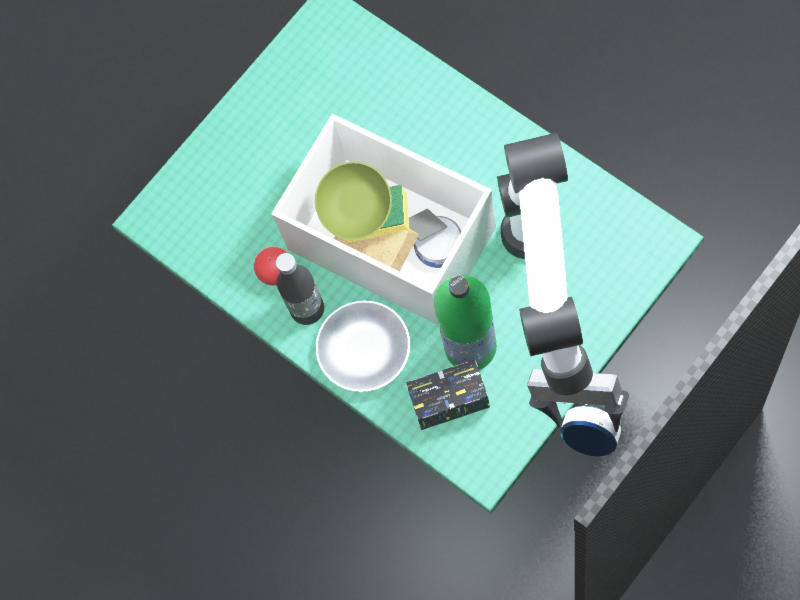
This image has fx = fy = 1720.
The distance of the bowl near column 362, row 346 from the spot at pixel column 248, row 349 is about 0.81 meters.
The spot at pixel column 171, row 569 lies at roughly 3.53 meters from the camera.
Looking through the camera, the spot at pixel column 458, row 394 is about 2.79 meters away.
